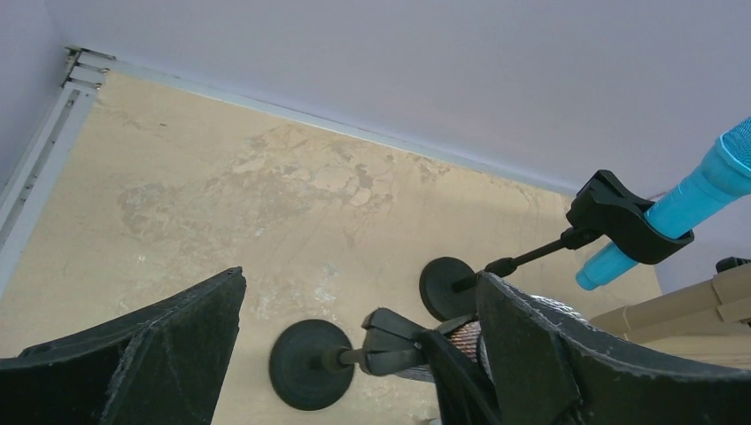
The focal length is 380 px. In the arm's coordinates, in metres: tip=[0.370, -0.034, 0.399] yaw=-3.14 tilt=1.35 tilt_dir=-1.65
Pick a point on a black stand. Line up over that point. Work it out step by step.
Black stand: at (606, 212)
Spot straight below the gripper: (257, 375)
Error right in the picture ≈ 0.260 m
Error up in the picture ≈ 0.120 m
Picture right, in the arm's axes = (cos(yaw), sin(yaw)) = (cos(-3.14), sin(-3.14)) = (-1.000, -0.002)
Picture up, in the arm's axes = (-sin(yaw), cos(yaw)) = (0.002, -1.000)
Move = error right × picture right + error up × picture up = 0.260 × (-1.000, -0.002) + 0.120 × (0.002, -1.000) = (-0.260, -0.121) m
New position = tip + move = (0.370, -0.034) + (-0.260, -0.121) = (0.110, -0.155) m
Distance to move = √((-0.260)² + (-0.121)²) = 0.287 m
Lined up to begin with (within 0.02 m)? 0.287 ≥ 0.02, so no
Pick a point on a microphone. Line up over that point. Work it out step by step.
Microphone: at (718, 181)
Spot straight below the gripper: (257, 375)
Error right in the picture ≈ 0.278 m
Error up in the picture ≈ 0.109 m
Picture right, in the arm's axes = (cos(yaw), sin(yaw)) = (cos(-3.14), sin(-3.14)) = (-1.000, -0.002)
Picture up, in the arm's axes = (-sin(yaw), cos(yaw)) = (0.002, -1.000)
Move = error right × picture right + error up × picture up = 0.278 × (-1.000, -0.002) + 0.109 × (0.002, -1.000) = (-0.278, -0.110) m
New position = tip + move = (0.370, -0.034) + (-0.278, -0.110) = (0.092, -0.144) m
Distance to move = √((-0.278)² + (-0.110)²) = 0.299 m
Lined up to begin with (within 0.02 m)? 0.299 ≥ 0.02, so no
